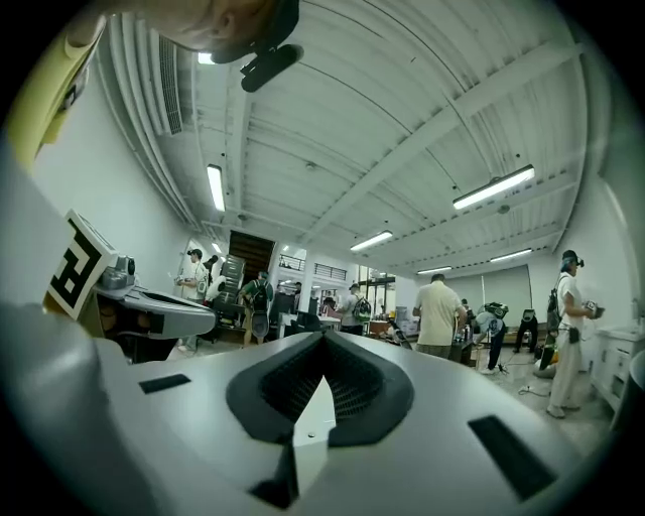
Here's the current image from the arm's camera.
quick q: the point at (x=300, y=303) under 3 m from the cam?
No

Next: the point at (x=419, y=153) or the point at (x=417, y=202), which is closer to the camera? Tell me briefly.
Closer: the point at (x=419, y=153)

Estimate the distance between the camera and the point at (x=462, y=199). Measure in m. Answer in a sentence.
The depth is 1.5 m.

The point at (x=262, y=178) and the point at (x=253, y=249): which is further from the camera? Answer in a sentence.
The point at (x=253, y=249) is deeper.

